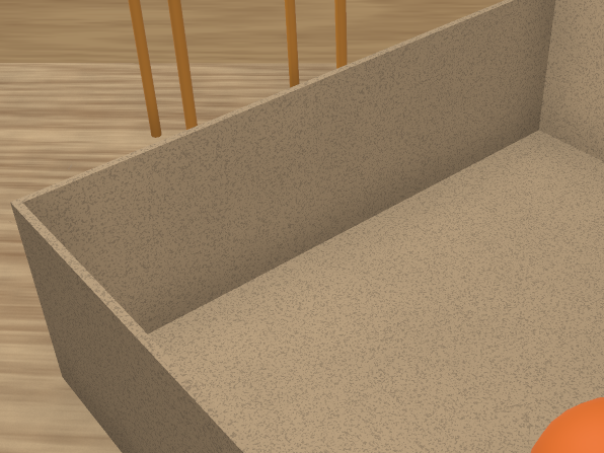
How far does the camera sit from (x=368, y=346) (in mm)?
506

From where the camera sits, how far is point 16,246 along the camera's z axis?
60.1 centimetres

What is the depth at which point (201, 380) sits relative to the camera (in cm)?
49.1

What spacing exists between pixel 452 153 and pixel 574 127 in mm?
99

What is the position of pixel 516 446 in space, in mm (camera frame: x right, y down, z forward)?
(107, 109, 445)

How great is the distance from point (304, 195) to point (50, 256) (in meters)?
0.186

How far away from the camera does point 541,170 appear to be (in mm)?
639

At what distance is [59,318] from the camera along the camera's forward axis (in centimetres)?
44.8

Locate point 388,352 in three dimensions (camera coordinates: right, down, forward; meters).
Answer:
(0.048, 0.070, 0.501)

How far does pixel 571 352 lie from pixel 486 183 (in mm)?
168

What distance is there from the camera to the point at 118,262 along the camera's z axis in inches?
19.04

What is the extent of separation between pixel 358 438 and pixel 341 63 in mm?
322

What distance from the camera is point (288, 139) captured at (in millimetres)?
521

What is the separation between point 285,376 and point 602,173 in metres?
0.289

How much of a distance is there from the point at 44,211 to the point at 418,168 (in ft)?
0.884

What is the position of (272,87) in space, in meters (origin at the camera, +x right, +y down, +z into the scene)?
(-0.025, -0.118, 0.764)

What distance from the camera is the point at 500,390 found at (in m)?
0.475

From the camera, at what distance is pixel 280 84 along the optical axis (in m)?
0.767
